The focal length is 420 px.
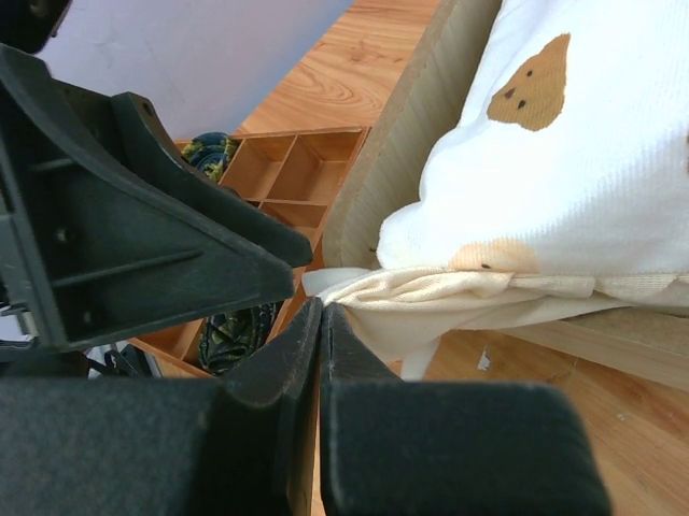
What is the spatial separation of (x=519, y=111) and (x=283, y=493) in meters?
0.14

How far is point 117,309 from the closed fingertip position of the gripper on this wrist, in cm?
7.6

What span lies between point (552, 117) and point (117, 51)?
0.54 m

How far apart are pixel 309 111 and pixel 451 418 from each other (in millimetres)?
542

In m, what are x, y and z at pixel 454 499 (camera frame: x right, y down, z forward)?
(0.008, 0.017, 0.028)

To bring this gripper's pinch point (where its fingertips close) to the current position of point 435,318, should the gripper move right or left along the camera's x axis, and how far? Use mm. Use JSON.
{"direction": "right", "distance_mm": 39}

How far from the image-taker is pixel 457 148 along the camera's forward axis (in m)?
0.17

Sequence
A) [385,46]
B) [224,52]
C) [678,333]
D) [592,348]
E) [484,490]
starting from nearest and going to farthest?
[484,490] < [678,333] < [592,348] < [385,46] < [224,52]

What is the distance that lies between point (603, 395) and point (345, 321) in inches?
8.03

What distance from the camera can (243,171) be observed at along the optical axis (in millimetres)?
486

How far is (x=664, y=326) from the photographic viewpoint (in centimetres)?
14.0

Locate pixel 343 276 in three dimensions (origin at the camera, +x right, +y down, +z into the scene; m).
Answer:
(0.001, 0.008, 0.154)

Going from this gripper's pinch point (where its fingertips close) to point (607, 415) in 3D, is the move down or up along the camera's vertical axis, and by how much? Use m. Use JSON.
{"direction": "down", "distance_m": 0.072}

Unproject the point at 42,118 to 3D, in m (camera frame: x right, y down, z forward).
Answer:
(-0.094, -0.043, 0.130)

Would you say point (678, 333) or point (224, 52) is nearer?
point (678, 333)

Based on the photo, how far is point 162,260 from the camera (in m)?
0.15

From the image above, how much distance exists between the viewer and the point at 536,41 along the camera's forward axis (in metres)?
0.16

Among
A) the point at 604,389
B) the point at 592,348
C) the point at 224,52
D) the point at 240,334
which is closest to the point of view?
the point at 592,348

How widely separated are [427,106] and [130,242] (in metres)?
0.17

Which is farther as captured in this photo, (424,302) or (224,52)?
(224,52)

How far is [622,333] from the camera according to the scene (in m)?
0.14

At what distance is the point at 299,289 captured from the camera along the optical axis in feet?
1.10

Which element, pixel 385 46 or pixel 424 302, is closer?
pixel 424 302

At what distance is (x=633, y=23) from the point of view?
0.12 meters

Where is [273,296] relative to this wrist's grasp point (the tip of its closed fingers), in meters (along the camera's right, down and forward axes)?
(-0.018, -0.005, 0.005)

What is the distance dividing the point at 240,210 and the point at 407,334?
10.0 centimetres

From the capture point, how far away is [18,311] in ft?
0.47
